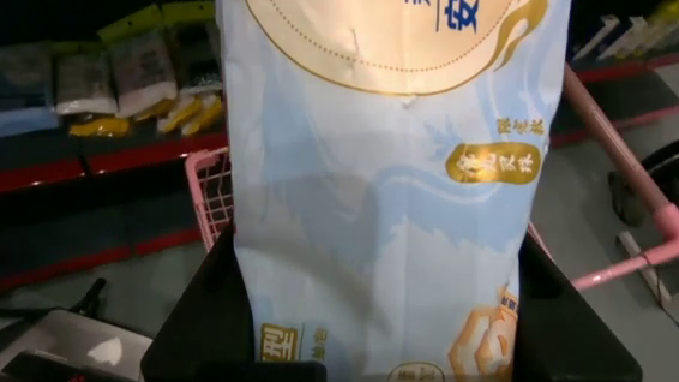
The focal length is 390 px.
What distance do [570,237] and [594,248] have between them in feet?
0.336

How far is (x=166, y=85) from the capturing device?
2.487 ft

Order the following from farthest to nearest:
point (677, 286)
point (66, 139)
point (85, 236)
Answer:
point (677, 286) → point (85, 236) → point (66, 139)

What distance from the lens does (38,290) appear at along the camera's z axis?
1056 mm

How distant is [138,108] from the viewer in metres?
0.763

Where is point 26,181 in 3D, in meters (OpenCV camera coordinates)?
(-0.590, -0.017, 0.732)

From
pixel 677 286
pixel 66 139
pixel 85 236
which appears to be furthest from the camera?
pixel 677 286

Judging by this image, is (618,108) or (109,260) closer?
(109,260)

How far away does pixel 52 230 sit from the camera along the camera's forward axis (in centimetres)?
105.5

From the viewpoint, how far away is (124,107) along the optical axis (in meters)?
0.758

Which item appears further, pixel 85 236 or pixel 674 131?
pixel 674 131

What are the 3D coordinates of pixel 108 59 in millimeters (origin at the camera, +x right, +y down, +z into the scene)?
(-473, -268, 798)

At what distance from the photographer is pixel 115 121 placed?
77.1 centimetres

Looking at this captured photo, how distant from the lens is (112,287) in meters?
1.101

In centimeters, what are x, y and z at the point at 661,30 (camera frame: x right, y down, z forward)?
(92.8, -46.4, 117.0)

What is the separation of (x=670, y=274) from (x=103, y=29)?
77.21 inches

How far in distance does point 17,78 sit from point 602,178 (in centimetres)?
188.7

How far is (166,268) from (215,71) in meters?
0.655

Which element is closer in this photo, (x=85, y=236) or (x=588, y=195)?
(x=85, y=236)

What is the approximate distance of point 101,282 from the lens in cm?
108.5

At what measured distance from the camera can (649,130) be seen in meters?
1.811

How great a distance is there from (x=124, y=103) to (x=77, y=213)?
0.507 m

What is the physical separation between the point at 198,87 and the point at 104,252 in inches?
23.90
